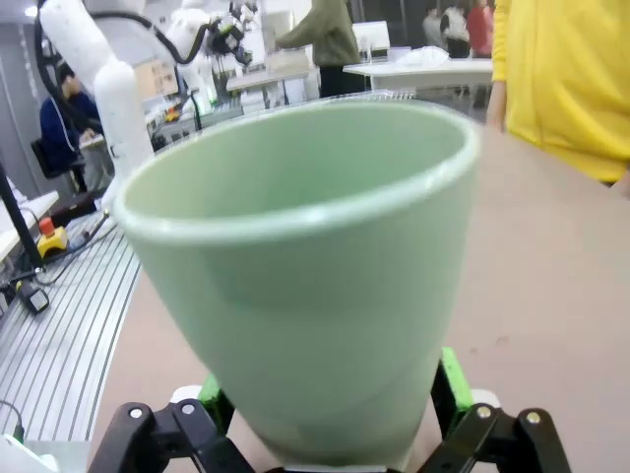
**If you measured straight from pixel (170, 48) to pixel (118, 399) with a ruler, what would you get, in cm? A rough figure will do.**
Somewhere around 92 cm.

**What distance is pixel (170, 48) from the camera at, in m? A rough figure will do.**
The depth is 0.82 m.

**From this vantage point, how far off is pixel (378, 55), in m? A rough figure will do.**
It's roughly 4.08 m from the lens.

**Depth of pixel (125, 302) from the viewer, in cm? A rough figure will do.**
Pixel (125, 302) sits about 56 cm away.

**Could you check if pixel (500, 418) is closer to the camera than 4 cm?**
no

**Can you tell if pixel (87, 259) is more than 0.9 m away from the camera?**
no

